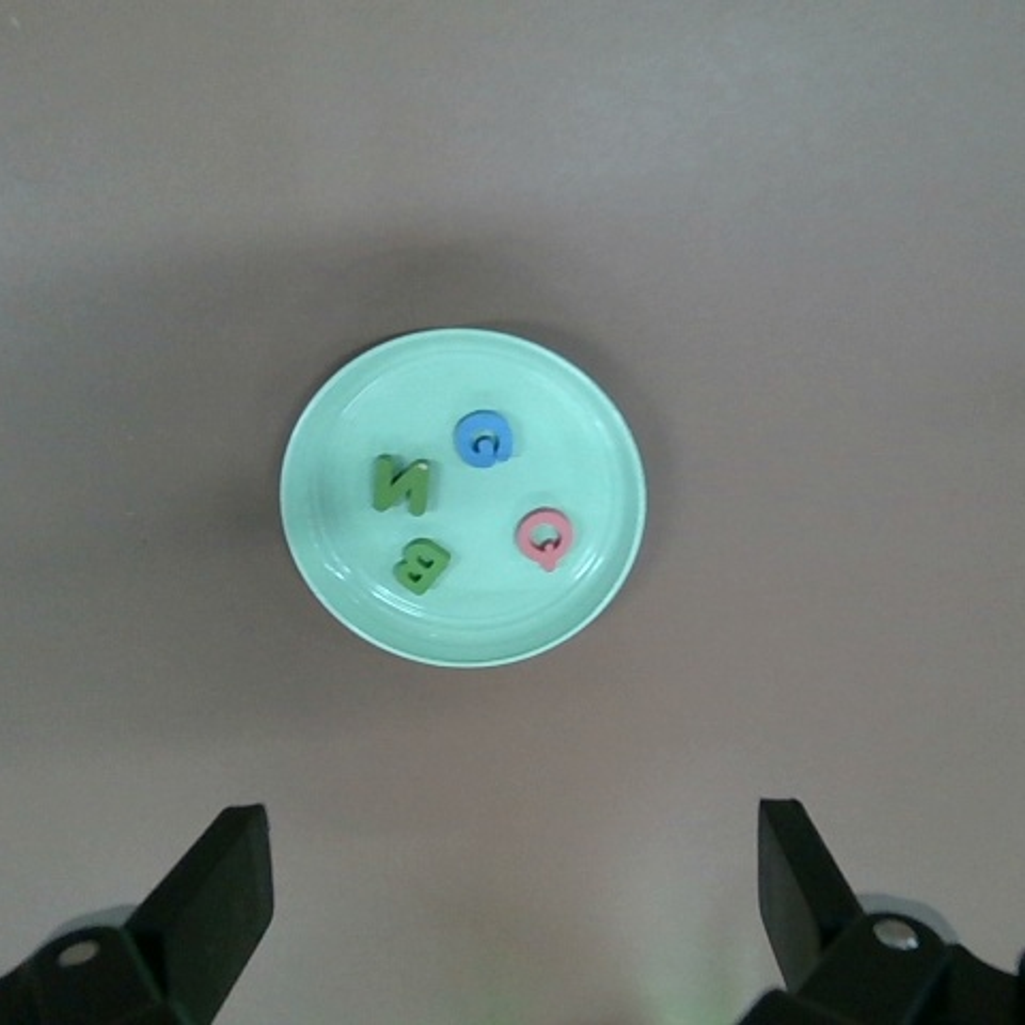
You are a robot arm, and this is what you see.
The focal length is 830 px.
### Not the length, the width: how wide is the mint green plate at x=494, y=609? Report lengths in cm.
To fit around the mint green plate at x=494, y=609, the fingers should spread 19.7 cm.

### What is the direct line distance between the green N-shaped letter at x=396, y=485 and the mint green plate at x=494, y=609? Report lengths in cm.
The distance separating the green N-shaped letter at x=396, y=485 and the mint green plate at x=494, y=609 is roughly 9.6 cm.

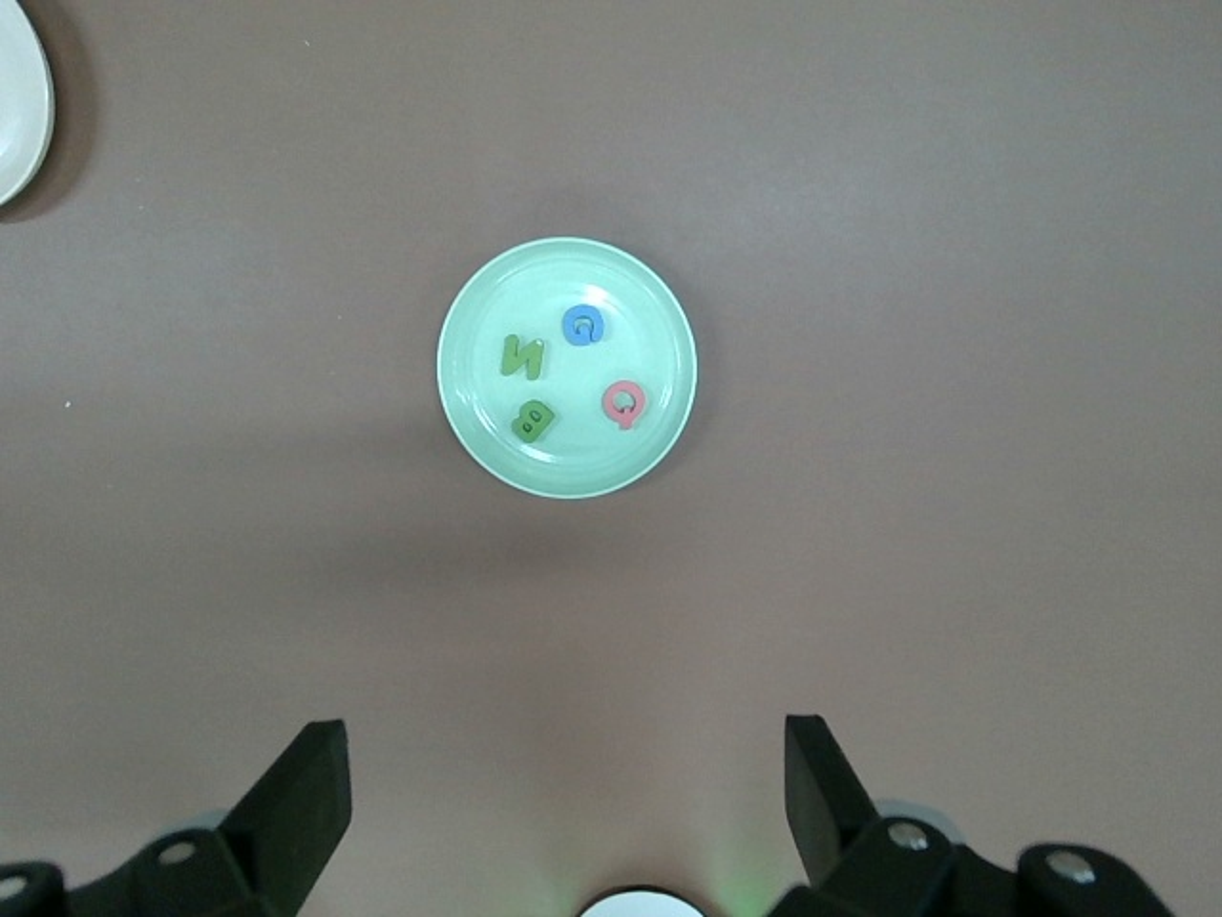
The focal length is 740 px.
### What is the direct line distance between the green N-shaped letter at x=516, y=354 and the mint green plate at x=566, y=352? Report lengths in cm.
The distance separating the green N-shaped letter at x=516, y=354 and the mint green plate at x=566, y=352 is roughly 3.9 cm.

